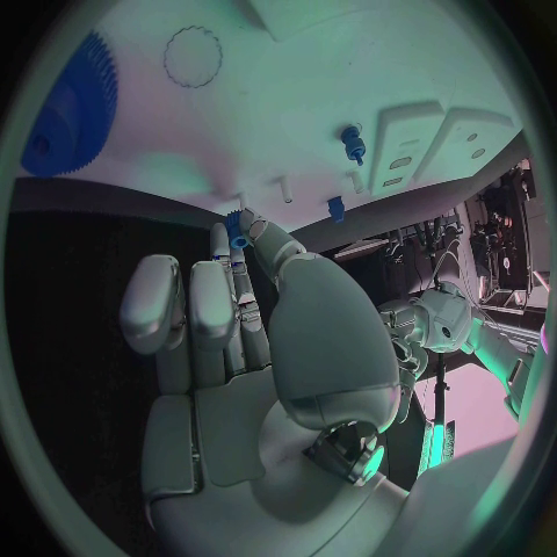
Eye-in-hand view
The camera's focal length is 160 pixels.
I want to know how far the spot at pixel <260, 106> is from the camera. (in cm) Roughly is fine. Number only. 6
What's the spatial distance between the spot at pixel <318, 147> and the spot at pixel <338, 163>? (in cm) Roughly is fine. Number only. 3
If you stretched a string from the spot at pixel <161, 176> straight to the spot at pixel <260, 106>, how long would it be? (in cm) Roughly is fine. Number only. 7
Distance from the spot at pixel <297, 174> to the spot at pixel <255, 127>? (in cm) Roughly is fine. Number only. 6
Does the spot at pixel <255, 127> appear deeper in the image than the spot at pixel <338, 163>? No
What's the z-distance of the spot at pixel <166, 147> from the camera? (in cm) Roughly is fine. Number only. 6
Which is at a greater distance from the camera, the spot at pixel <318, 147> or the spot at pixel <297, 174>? spot at pixel <297, 174>
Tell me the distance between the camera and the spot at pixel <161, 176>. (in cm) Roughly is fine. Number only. 8
